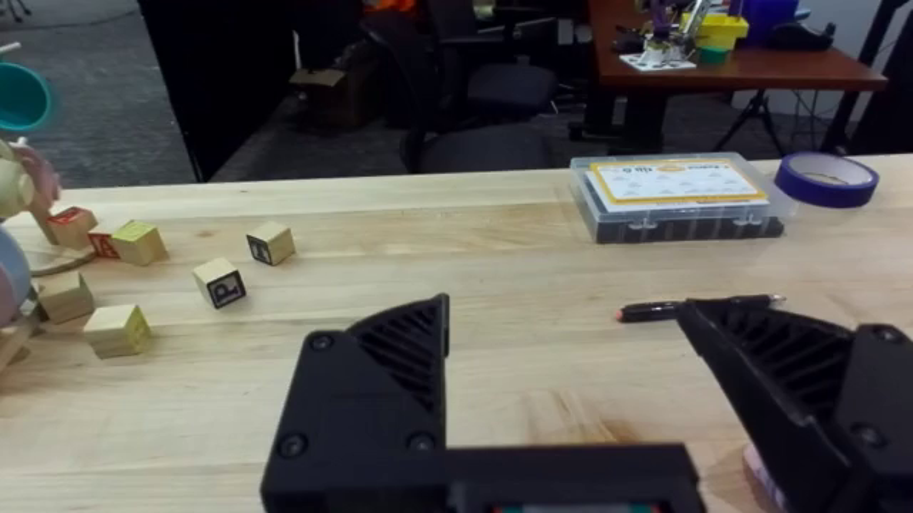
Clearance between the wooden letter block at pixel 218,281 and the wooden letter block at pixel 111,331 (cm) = 4.5
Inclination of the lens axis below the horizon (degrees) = 37
